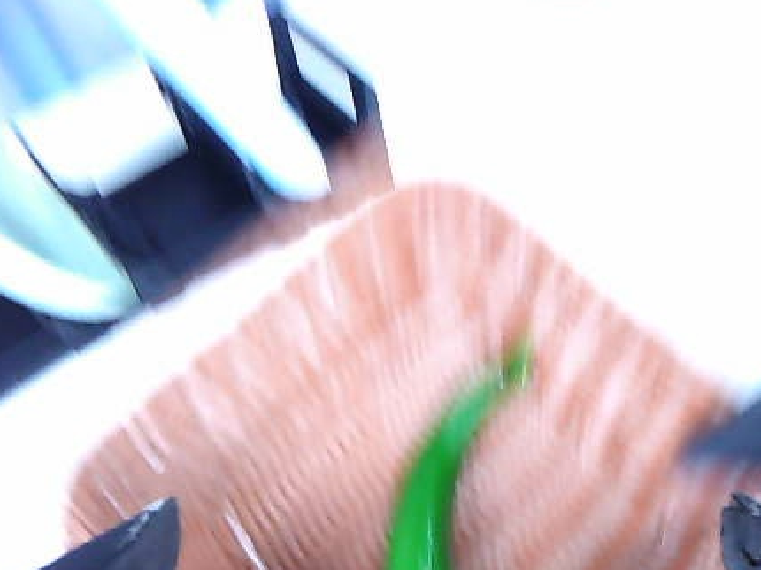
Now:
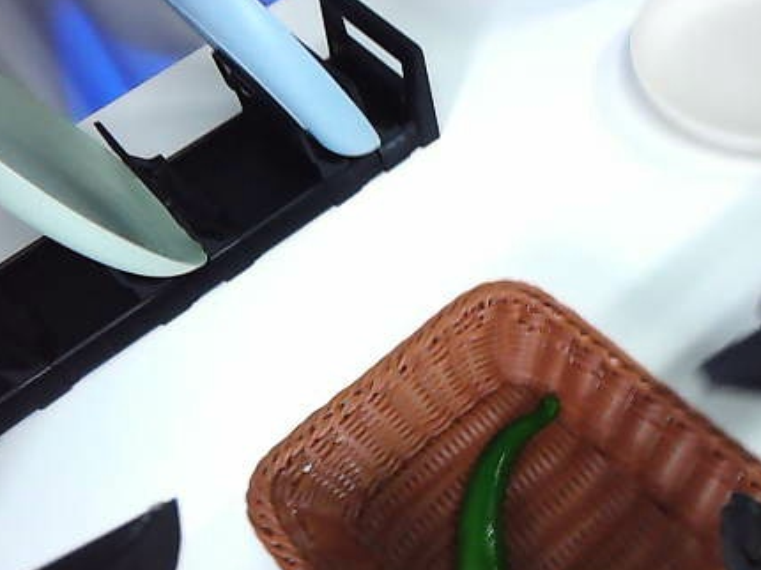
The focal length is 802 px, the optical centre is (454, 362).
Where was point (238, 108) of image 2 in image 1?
[182, 149]
